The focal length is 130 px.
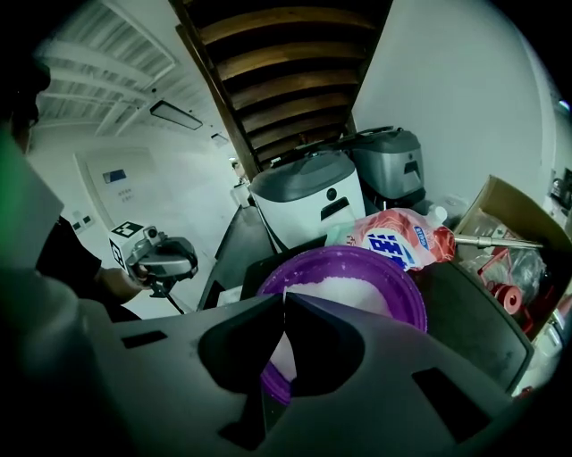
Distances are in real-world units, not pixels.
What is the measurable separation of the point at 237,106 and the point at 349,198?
3.559 feet

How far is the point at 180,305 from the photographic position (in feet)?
3.93

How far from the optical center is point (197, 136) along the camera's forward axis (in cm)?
274.7

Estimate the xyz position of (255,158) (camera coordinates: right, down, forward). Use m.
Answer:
(-0.359, -0.852, 1.525)

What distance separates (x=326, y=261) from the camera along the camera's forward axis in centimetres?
18.3

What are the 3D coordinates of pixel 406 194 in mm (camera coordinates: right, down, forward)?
(836, -232, 726)

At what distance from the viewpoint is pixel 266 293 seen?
0.16 m

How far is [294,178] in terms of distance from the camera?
1.642 feet

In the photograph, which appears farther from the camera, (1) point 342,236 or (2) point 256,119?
(2) point 256,119

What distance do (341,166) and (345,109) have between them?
143.4 centimetres

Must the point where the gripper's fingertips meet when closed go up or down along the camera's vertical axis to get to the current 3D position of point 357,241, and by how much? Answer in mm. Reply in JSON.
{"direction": "up", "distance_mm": 26}

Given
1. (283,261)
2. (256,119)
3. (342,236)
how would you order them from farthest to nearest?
(256,119) → (283,261) → (342,236)

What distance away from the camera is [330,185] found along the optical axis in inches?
20.86

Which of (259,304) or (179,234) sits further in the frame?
(179,234)

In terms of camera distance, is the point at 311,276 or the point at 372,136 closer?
the point at 311,276

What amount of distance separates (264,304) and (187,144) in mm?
3691

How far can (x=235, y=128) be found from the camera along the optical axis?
127.2 centimetres

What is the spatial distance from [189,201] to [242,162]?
4.447ft

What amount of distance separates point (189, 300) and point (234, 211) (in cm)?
300.2

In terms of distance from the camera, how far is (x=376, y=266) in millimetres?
137

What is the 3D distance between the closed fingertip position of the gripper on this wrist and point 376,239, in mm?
214

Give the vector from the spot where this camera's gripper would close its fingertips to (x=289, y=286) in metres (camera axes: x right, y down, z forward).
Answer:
(0.014, 0.031, 0.078)

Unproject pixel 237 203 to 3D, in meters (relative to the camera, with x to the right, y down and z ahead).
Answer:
(-1.578, -0.829, 4.325)

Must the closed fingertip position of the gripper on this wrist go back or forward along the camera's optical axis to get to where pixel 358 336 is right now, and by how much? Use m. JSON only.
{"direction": "back", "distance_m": 0.061}

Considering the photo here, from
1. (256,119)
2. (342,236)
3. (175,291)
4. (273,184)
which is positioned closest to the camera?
(342,236)

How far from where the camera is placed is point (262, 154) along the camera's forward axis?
159.8cm

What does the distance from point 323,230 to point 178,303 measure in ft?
5.74
